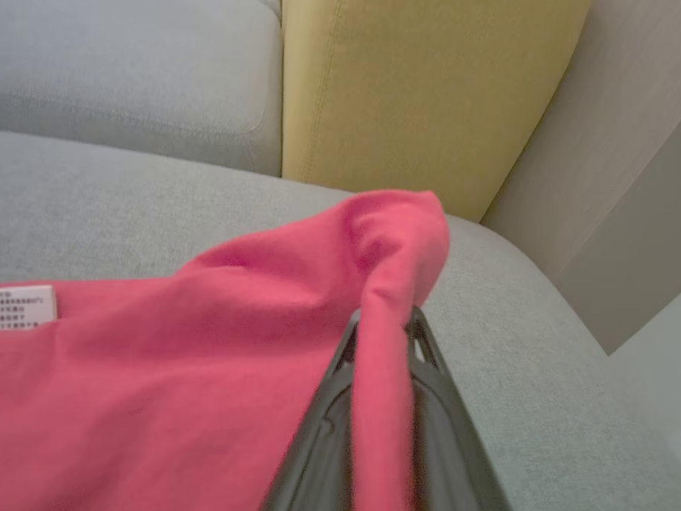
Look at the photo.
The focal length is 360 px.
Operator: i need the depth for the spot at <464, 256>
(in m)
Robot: About 0.345 m.
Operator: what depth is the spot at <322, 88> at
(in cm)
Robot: About 42.1 cm.
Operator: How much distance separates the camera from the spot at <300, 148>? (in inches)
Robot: About 19.0 in.
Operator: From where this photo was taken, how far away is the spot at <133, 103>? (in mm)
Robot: About 470 mm.
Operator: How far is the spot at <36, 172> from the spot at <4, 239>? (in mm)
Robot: About 81 mm.
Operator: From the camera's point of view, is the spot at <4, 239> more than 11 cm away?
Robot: Yes.
